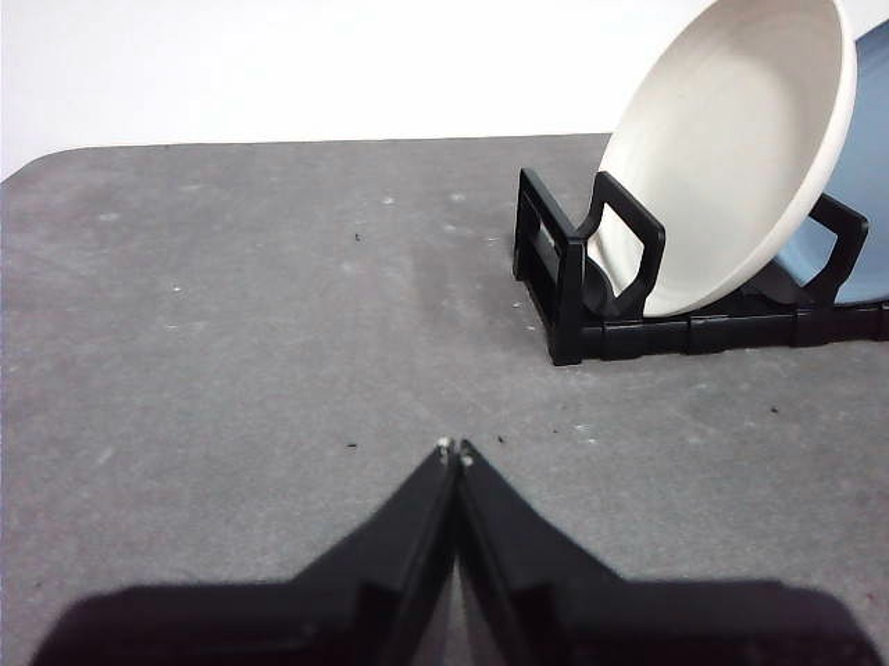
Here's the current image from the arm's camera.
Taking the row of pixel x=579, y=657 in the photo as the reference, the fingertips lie above it.
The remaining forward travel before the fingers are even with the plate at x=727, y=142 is 0.285 m.
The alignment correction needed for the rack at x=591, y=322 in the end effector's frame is 0.078 m right and 0.051 m down.
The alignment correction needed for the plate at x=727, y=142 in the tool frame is 0.159 m right and 0.046 m up.
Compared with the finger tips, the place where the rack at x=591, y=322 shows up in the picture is higher.
